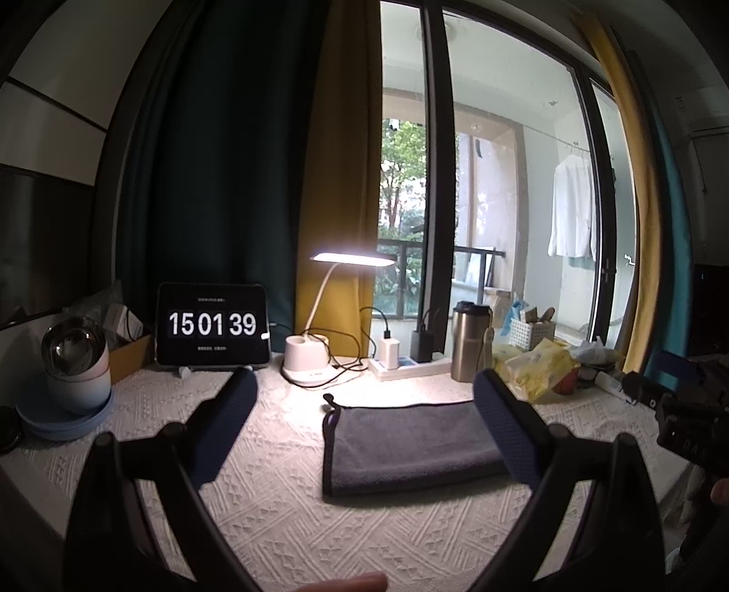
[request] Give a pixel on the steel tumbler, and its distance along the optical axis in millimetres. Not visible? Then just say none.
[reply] column 470, row 342, 535mm
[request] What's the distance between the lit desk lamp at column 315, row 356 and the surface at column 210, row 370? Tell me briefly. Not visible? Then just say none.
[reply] Roughly 224mm.
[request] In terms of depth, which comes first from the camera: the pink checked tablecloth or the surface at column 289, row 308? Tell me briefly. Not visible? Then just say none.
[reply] none
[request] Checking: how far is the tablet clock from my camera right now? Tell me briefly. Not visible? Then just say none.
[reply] Approximately 514mm.
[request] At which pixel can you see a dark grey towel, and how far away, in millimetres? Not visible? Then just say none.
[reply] column 411, row 445, 326mm
